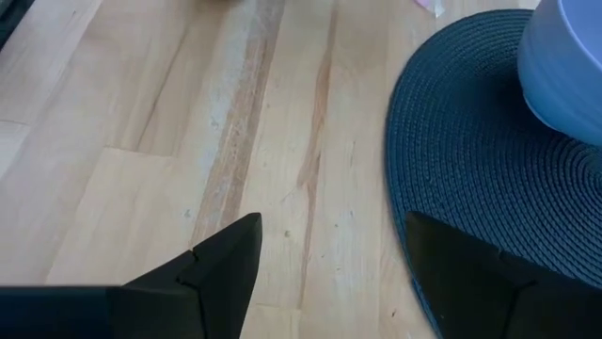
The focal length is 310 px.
**How far are the tips of the gripper jaws from the round dark placemat at (487, 170)?**
17.5 cm.

**The light blue bowl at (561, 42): lateral and vertical shift needed to align the TCP?**
Right: 15.0 cm / up: 6.4 cm.

**gripper pushed 20 cm where it points... still short of the light blue bowl?**
No.

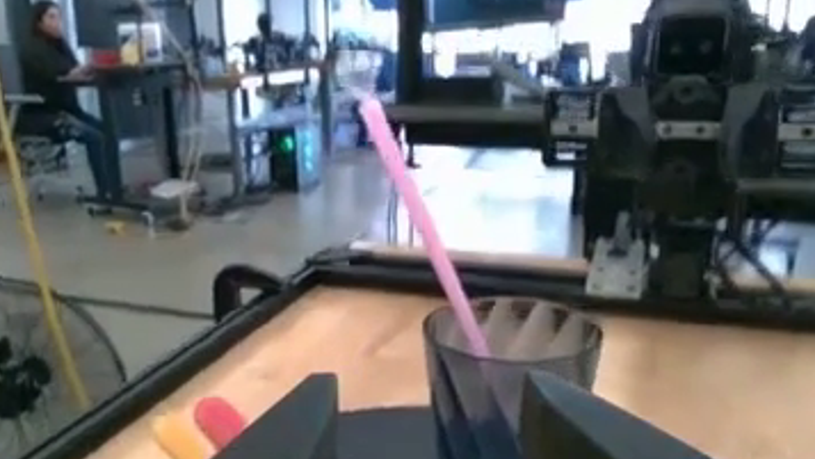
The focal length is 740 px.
**How far are the tips of the gripper jaws from the cup?**
28.9 cm.

